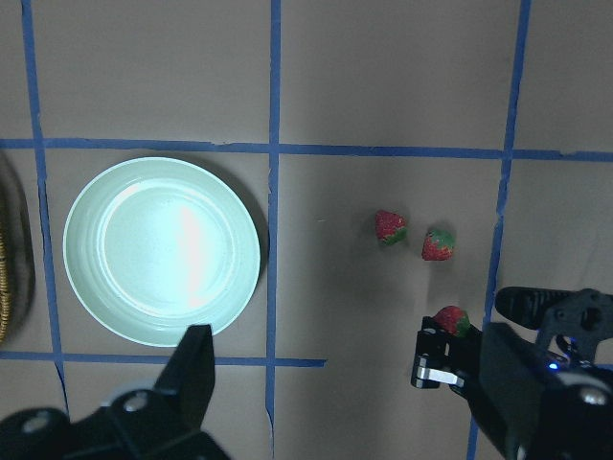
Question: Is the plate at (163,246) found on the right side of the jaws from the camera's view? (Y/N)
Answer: N

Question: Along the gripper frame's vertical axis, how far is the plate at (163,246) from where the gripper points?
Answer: 45 millimetres down

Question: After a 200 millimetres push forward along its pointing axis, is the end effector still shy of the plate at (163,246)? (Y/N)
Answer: Y

